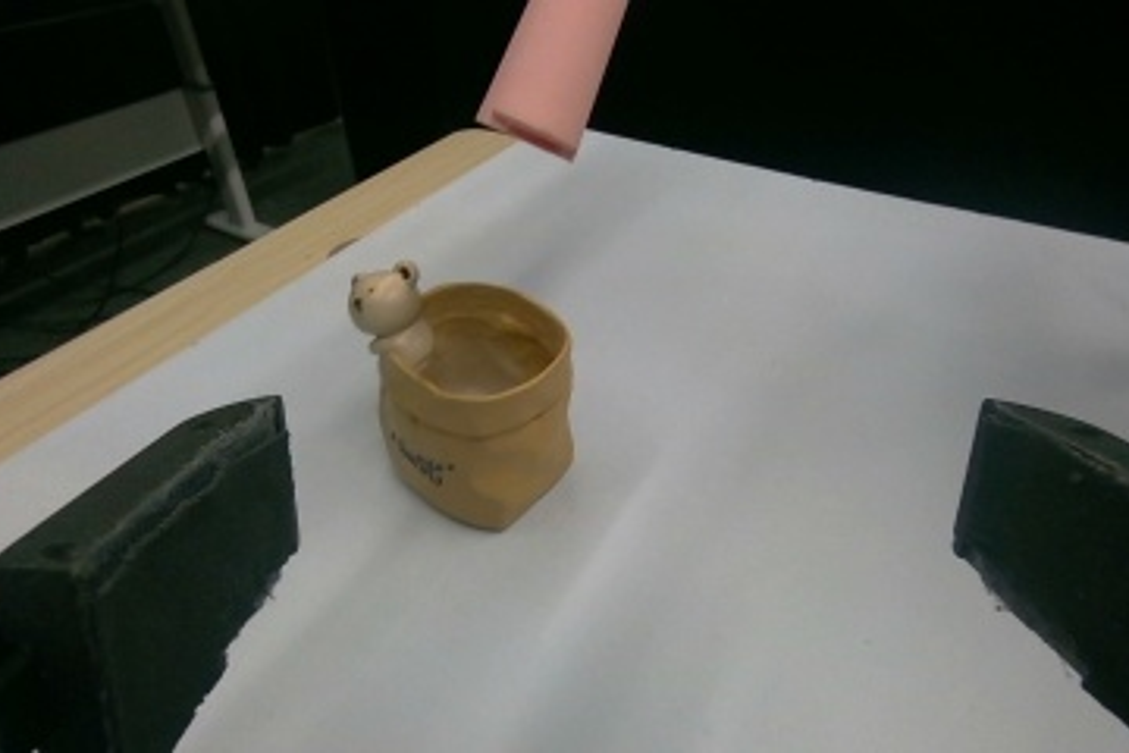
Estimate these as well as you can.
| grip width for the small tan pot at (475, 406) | 7.4 centimetres |
